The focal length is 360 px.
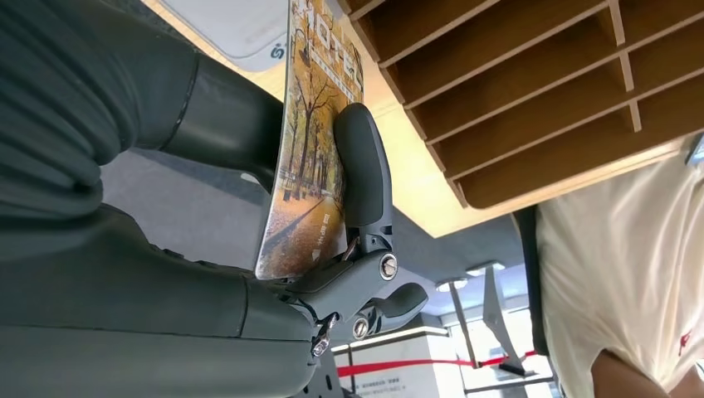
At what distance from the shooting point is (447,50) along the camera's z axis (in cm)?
17.4

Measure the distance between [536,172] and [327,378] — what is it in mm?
1054

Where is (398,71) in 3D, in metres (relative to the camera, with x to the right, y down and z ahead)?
(0.024, -0.066, 0.179)

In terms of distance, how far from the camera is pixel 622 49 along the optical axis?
16.4cm

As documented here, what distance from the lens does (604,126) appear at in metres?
0.205

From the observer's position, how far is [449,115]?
18.9cm

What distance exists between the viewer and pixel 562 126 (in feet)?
0.621

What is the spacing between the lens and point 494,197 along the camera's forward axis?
0.709ft

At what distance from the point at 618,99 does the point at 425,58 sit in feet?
0.334

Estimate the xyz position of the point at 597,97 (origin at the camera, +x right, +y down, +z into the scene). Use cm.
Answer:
(13.0, -5.6, 18.6)

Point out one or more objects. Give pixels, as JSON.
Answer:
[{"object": "card", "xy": [310, 158]}]

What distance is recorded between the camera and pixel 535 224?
0.673 meters

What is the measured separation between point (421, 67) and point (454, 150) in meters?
0.052

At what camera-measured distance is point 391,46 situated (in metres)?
0.158

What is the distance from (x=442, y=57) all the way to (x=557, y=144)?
0.093 metres
